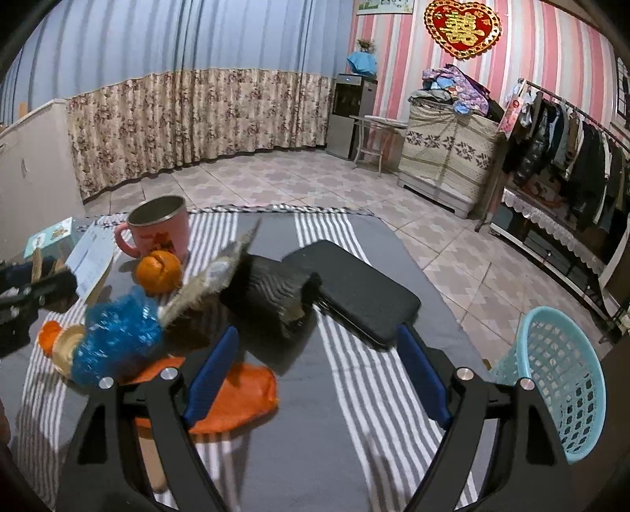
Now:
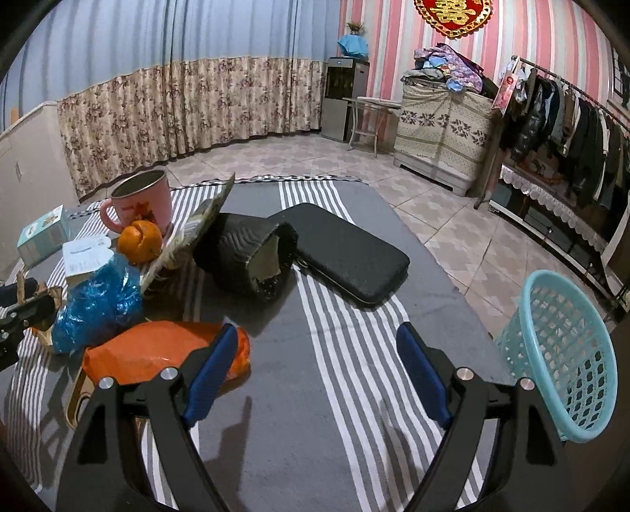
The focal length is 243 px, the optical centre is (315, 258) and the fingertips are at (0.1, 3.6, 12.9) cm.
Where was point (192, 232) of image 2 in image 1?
[219, 277]
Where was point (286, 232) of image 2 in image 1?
[311, 278]
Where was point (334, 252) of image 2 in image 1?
[352, 295]
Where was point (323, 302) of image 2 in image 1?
[342, 342]
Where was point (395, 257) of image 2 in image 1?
[408, 300]
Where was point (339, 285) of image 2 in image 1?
[357, 327]
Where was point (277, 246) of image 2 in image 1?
[301, 290]
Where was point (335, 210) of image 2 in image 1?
[350, 248]
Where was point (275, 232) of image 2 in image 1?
[306, 282]
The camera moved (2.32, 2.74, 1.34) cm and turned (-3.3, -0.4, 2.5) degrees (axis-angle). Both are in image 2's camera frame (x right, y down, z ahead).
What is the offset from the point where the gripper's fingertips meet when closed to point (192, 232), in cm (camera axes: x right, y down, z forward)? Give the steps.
Match in image 1: (219, 277)
Lens distortion: too large to triangulate
Depth: about 13.8 cm
Right of the camera: about -7.8 cm
Down from the camera: about -1.6 cm
From the fingertips = (right, down, depth) - fingertips = (-7.8, -1.6, 13.8) - (0.1, 3.6, 12.9) = (-7.9, -5.2, 0.9) cm
Is that point where the fingertips would close? no
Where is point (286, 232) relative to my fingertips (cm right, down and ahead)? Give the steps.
Match in image 1: (311, 278)
Lens distortion: small
With the camera's turn undone = (311, 278) rotated by (3.3, 0.4, -2.5) degrees = (313, 264)
Shift in y = 264 - 232 = 32 px
Pixels from centre = 264 - 258 = 6 px
Depth = (focal length * move down - pixels from centre * move ahead) / shift = (243 * 2.74 - 6 * 1.34) / 32 = (665.82 - 8.04) / 32 = 657.78 / 32 = 20.6 cm
Right of the camera = (x - centre x) * depth / focal length = (286 - 315) * 20.6 / 243 = -2.5 cm
Down from the camera = (y - centre y) * depth / focal length = (232 - 258) * 20.6 / 243 = -2.2 cm
From the fingertips = (right, down, depth) - fingertips = (-2.5, -2.2, 20.6) - (0.1, 3.6, 12.9) = (-2.6, -5.8, 7.7) cm
Is that point where the fingertips would close? no
